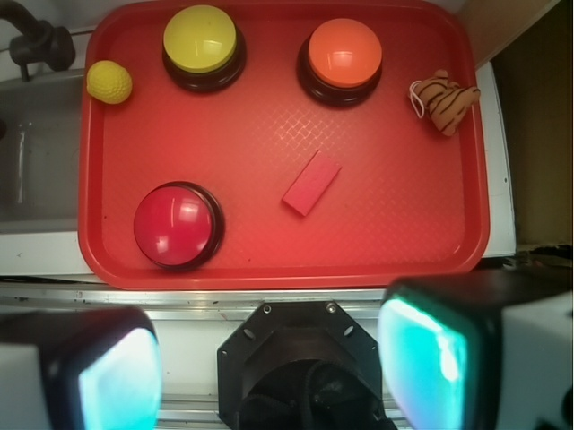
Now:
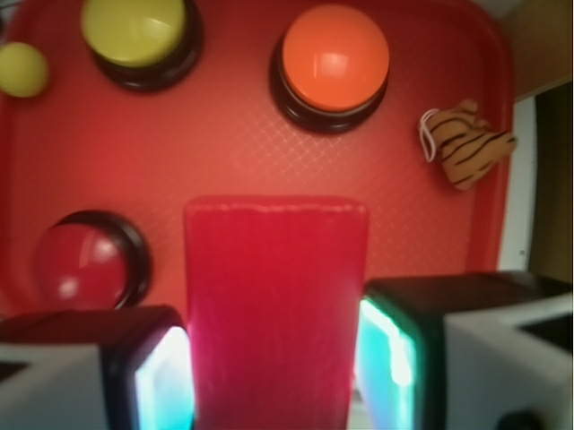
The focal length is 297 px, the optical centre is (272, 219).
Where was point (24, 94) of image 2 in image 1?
[115, 101]
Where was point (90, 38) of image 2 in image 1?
[168, 52]
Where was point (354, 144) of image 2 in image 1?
[365, 113]
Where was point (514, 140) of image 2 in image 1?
[478, 90]
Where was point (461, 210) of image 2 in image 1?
[451, 151]
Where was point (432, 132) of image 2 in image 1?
[419, 95]
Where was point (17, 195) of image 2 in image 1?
[109, 180]
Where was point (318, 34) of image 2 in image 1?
[331, 36]
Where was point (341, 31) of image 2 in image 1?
[346, 33]
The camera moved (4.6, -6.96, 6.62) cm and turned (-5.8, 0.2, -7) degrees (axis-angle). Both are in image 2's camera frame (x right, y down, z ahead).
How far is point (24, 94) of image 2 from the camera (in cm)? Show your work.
In image 1: (115, 101)
Lens distortion: too large to triangulate
Estimated depth ≈ 20.3 cm
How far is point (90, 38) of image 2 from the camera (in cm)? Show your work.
In image 1: (168, 52)
Lens distortion: too large to triangulate
Estimated depth ≈ 18.2 cm
